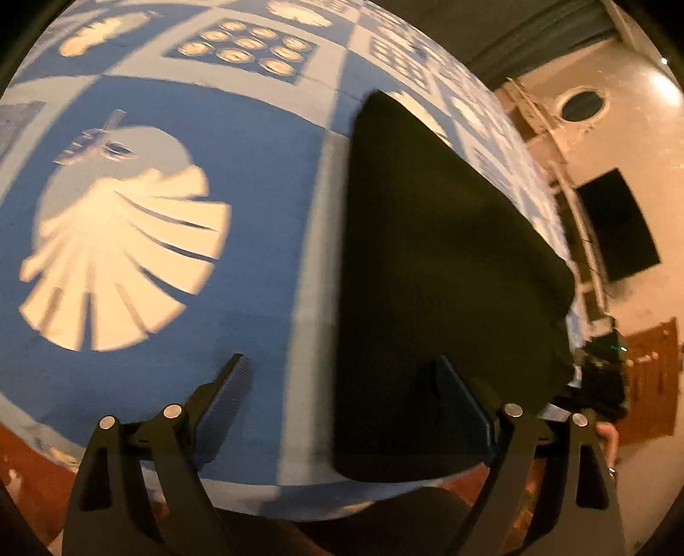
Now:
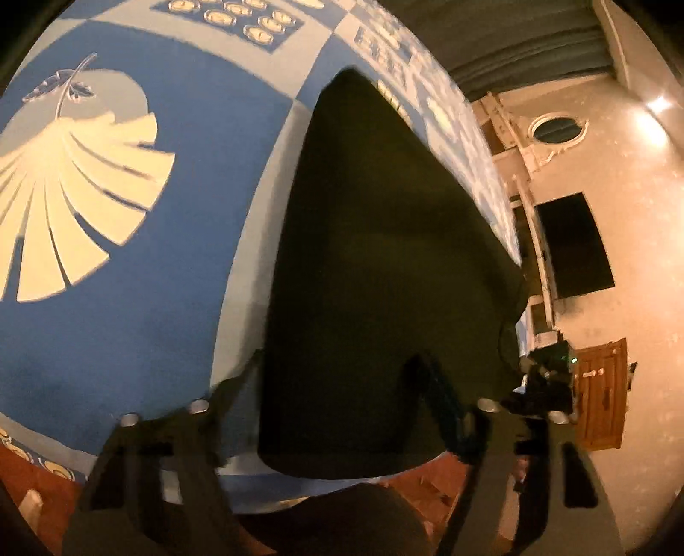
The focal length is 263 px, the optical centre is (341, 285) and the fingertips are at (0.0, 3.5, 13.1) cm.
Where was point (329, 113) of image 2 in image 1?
[361, 139]
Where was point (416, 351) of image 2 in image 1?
[460, 358]
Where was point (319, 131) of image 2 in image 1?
[355, 159]
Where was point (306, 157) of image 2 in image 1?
[348, 187]
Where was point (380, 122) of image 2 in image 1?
[410, 140]
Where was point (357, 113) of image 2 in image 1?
[387, 135]
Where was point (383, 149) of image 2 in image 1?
[420, 164]
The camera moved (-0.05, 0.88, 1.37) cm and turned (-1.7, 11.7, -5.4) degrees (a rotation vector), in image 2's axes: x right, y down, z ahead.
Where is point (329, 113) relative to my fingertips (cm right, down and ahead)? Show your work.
In image 1: (361, 139)
Lens distortion: too large to triangulate
Depth by eye ≈ 14.7 cm
Right of the camera ≈ -0.8 cm
Down from the camera ≈ -11.4 cm
From the fingertips = (right, down, depth) - fingertips = (-0.8, -11.4, 14.7) - (0.0, 3.5, 13.1) = (-0.8, -14.9, 1.6) cm
Would closing now pinch that exact spot? no
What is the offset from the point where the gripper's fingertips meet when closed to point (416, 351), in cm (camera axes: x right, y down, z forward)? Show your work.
In image 1: (460, 358)
Lens distortion: too large to triangulate
Depth by eye ≈ 13.9 cm
Right of the camera ≈ 4.1 cm
Down from the camera ≈ 3.7 cm
From the fingertips = (right, down, depth) - fingertips = (4.1, 3.7, 13.9) - (0.0, 3.5, 13.1) = (4.1, 0.2, 0.8) cm
Would closing now pinch that exact spot? maybe
